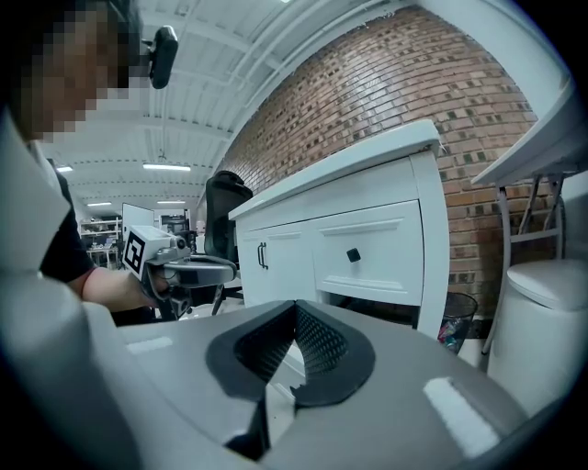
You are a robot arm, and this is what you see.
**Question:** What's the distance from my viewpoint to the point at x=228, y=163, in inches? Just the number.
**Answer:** 95.3

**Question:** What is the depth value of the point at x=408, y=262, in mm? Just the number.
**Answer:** 234

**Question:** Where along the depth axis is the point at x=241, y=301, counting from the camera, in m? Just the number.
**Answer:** 1.254

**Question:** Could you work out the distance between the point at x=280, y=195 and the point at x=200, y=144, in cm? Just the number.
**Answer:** 359.1

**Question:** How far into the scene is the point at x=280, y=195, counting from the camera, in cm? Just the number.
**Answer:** 47.4

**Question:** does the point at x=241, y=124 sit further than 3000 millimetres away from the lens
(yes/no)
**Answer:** no

